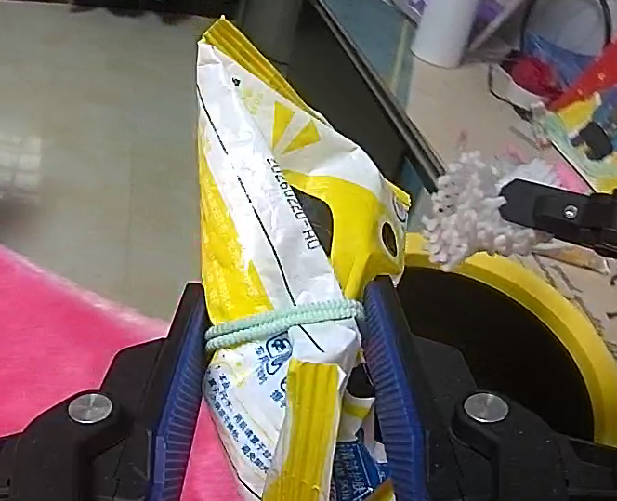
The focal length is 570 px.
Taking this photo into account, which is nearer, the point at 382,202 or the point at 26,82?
the point at 382,202

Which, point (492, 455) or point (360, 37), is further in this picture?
point (360, 37)

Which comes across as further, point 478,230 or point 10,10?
point 10,10

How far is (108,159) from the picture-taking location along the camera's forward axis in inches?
50.84

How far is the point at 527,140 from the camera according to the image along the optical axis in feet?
2.861

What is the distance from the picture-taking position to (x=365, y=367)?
0.352ft

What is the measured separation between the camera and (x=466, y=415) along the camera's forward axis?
0.259 ft

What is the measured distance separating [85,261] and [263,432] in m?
1.031

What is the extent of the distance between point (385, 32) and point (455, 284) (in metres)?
0.790

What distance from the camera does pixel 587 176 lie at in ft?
2.650

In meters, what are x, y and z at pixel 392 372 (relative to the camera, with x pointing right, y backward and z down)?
(0.014, -0.092, 0.020)

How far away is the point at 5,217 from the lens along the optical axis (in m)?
1.057

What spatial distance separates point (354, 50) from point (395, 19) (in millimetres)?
257

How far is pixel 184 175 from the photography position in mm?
1322

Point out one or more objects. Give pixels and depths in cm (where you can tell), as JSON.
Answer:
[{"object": "net", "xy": [468, 212]}, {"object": "yellow-rimmed trash bin", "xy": [580, 319], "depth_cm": 43.1}]

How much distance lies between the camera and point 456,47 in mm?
1016

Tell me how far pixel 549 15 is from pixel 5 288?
3.663ft

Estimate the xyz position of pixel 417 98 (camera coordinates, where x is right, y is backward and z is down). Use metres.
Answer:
(0.179, -0.892, -0.242)
